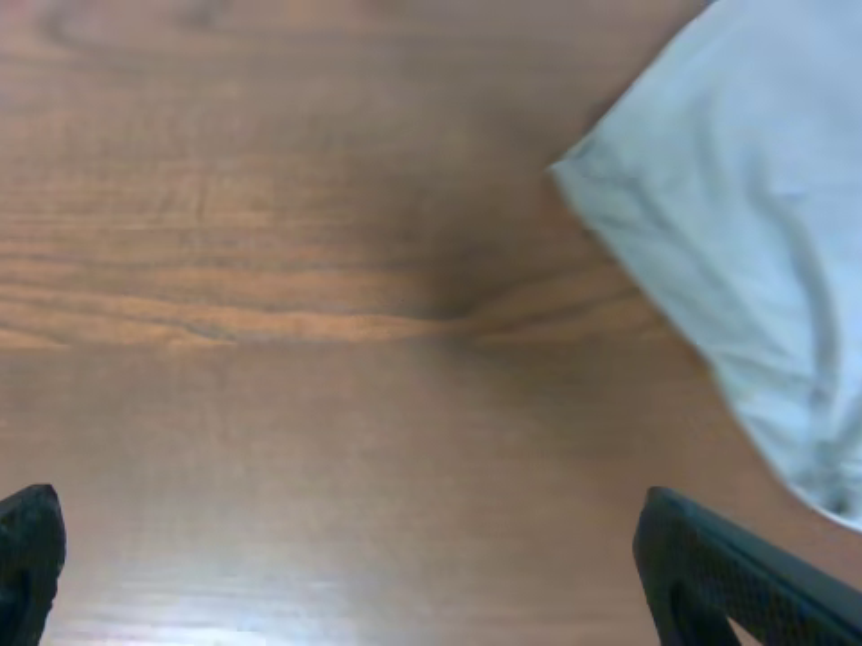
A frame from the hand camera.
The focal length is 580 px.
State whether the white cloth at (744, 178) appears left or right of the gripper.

right

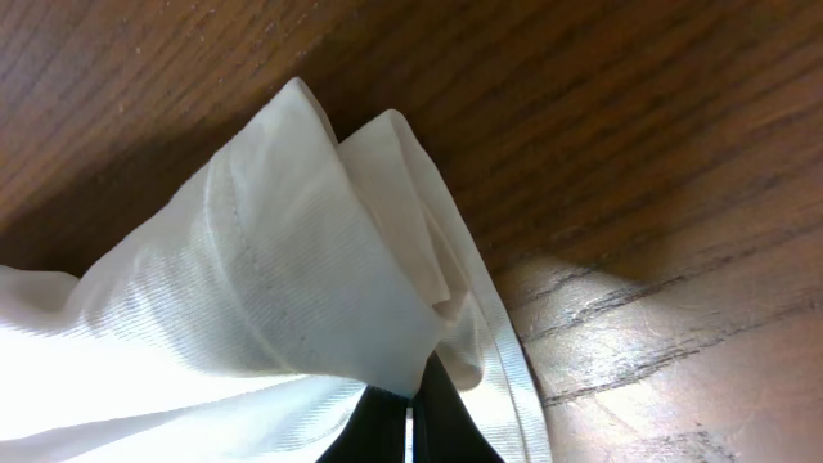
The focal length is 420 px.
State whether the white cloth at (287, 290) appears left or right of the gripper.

left

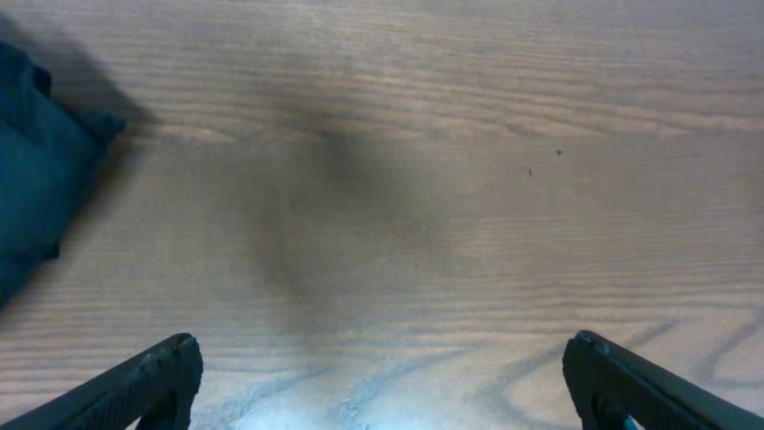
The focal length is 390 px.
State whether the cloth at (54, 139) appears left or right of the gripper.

left

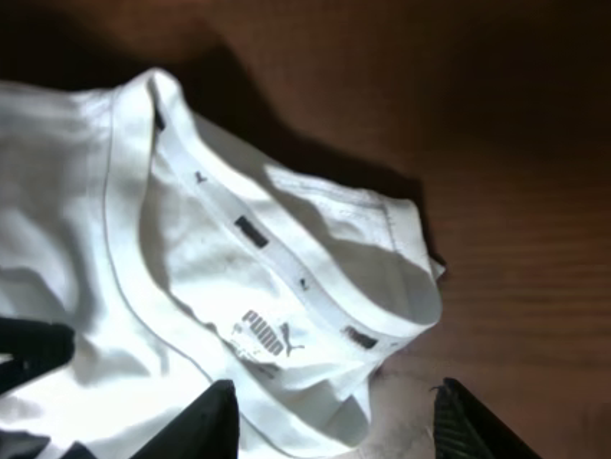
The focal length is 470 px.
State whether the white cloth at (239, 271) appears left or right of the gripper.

left

